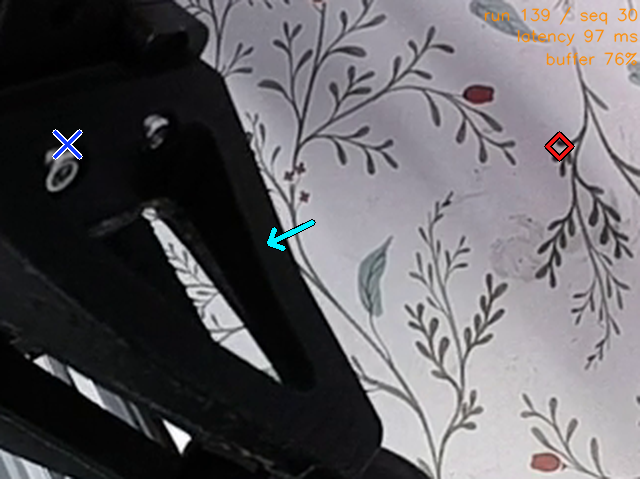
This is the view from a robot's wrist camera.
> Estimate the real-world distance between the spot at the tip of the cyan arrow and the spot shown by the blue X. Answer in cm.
3.7cm.
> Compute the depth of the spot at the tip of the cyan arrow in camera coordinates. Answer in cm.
11.2cm.
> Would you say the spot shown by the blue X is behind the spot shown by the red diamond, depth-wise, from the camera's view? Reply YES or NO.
NO.
